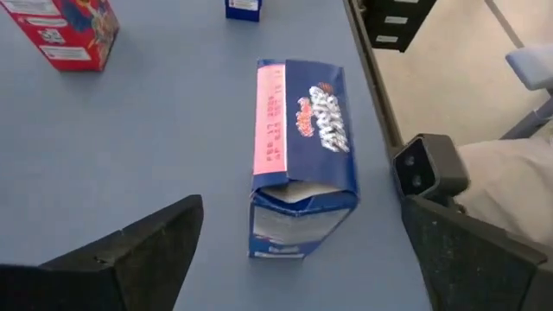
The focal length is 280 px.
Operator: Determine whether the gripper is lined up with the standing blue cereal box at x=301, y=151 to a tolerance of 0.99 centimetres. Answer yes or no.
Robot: no
